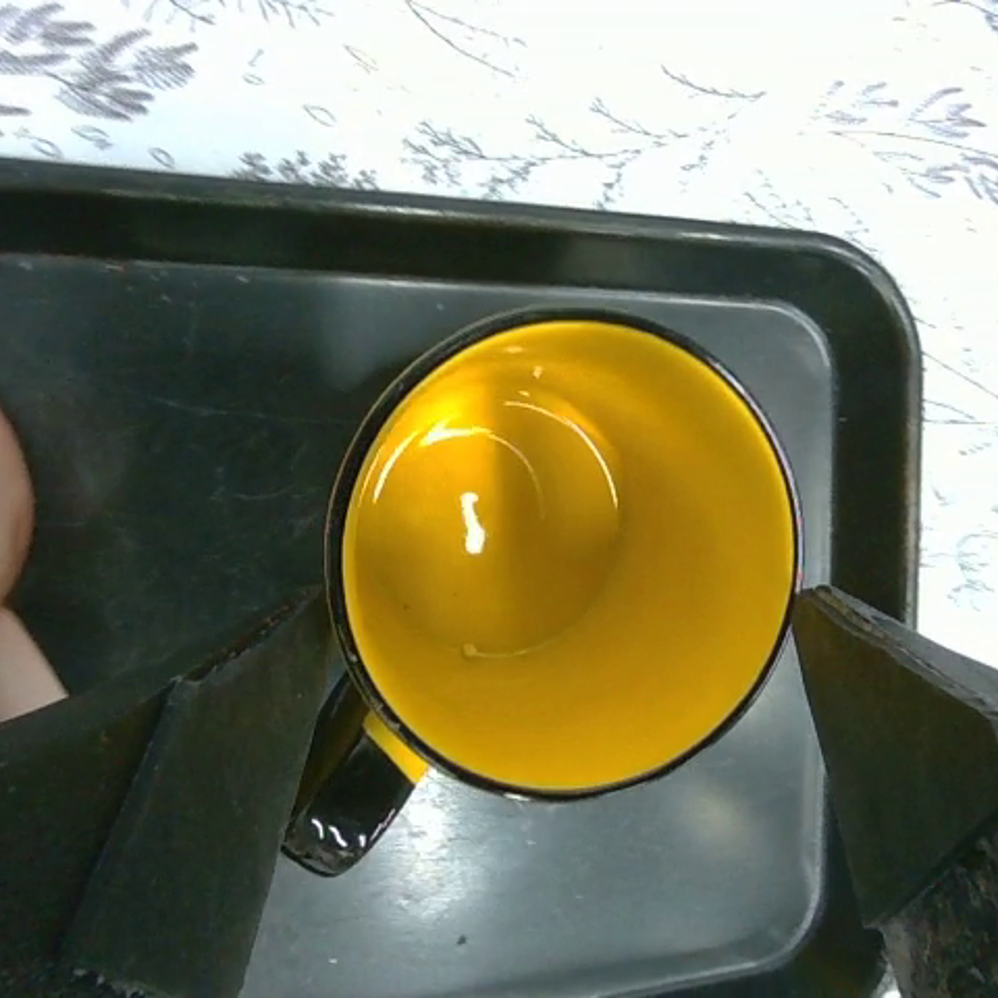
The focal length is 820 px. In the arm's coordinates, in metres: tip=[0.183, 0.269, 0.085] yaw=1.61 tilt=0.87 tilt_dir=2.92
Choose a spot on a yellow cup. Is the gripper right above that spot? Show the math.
Yellow cup: at (570, 552)
Where the gripper would land: (515, 580)
Error right in the picture ≈ 0.012 m
Error up in the picture ≈ 0.007 m
Picture right, in the arm's axes = (cos(yaw), sin(yaw)) = (cos(1.61), sin(1.61)) = (-0.039, 0.999)
Picture up, in the arm's axes = (-sin(yaw), cos(yaw)) = (-0.999, -0.039)
Move = error right · picture right + error up · picture up = 0.012 · (-0.039, 0.999) + 0.007 · (-0.999, -0.039) = (-0.007, 0.012) m
New position = tip + move = (0.183, 0.269) + (-0.007, 0.012) = (0.176, 0.281) m
Length of the move = √((-0.007)² + 0.012²) = 0.014 m
Lined up (within 0.02 m)? 0.014 < 0.02, so yes
